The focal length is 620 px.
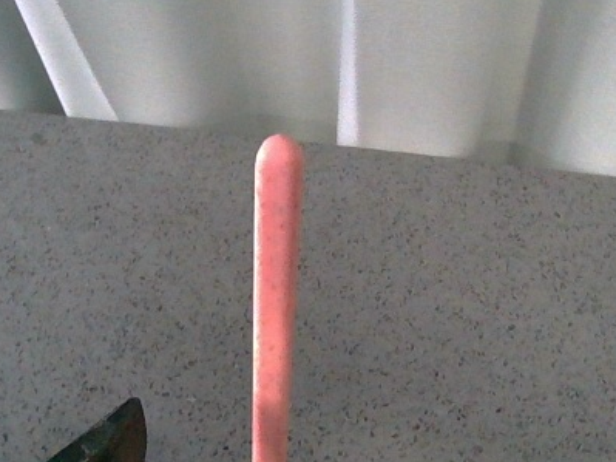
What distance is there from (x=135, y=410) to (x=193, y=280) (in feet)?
0.823

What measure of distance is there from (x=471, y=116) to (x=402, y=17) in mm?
84

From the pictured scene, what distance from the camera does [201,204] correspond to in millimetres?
384

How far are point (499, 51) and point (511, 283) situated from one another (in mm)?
130

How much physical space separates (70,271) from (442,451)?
22.9 centimetres

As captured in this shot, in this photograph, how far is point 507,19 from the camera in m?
0.331

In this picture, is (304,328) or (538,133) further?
(538,133)

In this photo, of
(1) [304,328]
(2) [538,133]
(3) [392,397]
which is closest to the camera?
(3) [392,397]

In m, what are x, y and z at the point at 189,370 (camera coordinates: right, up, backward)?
(-0.060, -0.070, -0.308)

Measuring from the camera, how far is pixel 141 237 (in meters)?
0.371

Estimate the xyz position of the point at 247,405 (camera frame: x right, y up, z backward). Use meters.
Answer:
(-0.029, -0.084, -0.292)

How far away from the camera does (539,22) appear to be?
343 mm

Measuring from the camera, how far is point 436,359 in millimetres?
301

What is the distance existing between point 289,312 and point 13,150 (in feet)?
1.263

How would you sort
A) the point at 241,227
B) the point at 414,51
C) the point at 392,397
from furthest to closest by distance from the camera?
the point at 241,227, the point at 414,51, the point at 392,397

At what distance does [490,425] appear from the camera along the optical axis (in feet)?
0.906

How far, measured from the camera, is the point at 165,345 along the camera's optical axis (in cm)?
31.9

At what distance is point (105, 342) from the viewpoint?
32.4cm

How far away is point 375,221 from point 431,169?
0.185ft

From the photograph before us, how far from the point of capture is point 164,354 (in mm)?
316

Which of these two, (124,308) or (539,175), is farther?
(539,175)

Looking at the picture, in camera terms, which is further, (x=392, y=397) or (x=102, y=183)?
(x=102, y=183)

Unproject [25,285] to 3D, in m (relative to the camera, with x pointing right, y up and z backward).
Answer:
(-0.160, -0.031, -0.354)
